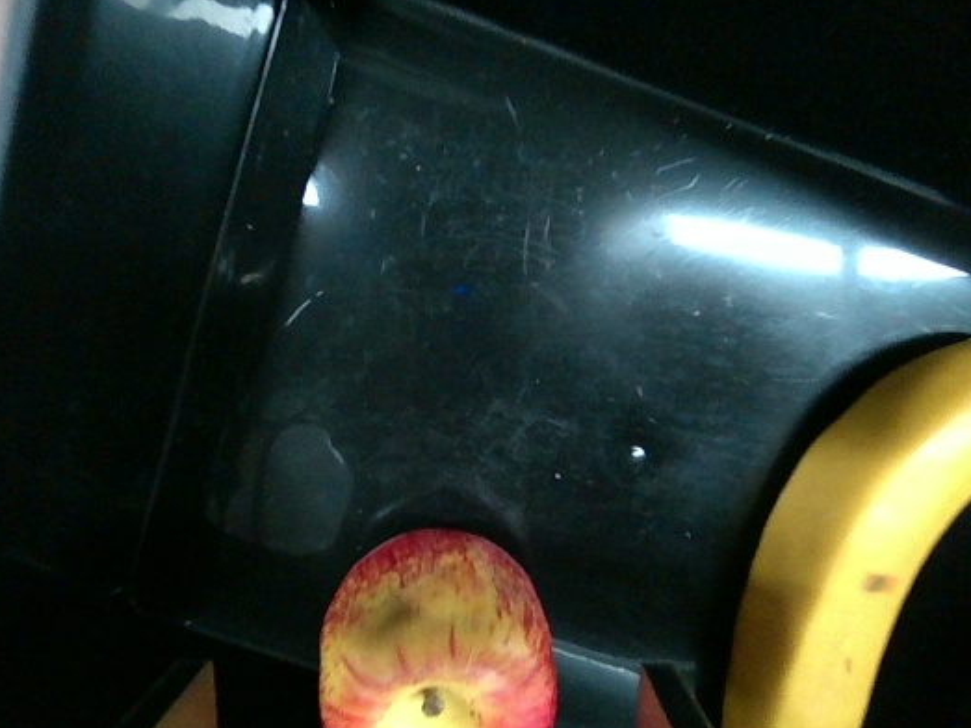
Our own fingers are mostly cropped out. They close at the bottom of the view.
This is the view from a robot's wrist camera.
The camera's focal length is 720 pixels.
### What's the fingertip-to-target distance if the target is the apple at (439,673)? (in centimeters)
about 2.0 cm

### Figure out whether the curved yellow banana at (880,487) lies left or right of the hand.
right

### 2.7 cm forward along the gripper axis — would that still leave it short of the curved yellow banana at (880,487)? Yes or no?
yes

